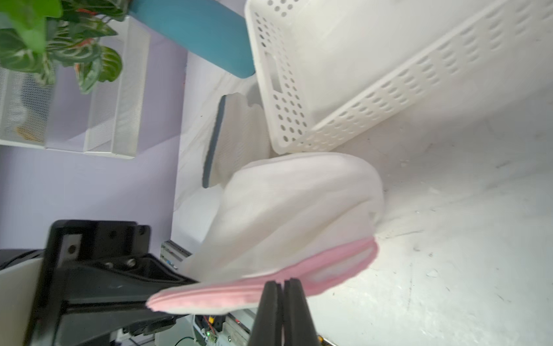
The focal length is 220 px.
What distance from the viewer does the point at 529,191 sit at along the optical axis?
169 millimetres

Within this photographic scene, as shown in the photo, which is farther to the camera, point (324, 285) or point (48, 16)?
point (48, 16)

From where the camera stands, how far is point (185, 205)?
0.652 metres

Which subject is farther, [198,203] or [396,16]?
[198,203]

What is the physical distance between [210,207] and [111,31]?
1.182 feet

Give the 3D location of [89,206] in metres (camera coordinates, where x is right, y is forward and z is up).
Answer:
(-0.519, 0.626, -0.087)

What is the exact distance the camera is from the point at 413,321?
221 mm

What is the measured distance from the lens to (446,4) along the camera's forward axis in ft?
0.702

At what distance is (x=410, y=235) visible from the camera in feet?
0.742

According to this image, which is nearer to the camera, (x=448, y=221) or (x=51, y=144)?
(x=448, y=221)

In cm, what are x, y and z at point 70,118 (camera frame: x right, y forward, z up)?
(-53.5, 58.0, 13.3)

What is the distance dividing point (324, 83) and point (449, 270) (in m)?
0.250

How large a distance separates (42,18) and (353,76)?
0.323 metres

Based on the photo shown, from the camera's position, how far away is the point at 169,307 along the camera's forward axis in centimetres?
14.0

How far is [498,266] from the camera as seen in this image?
179 millimetres

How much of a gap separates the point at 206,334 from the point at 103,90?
642 mm

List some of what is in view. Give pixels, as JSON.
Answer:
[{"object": "bag", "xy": [296, 205]}]

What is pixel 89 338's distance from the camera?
0.477 feet
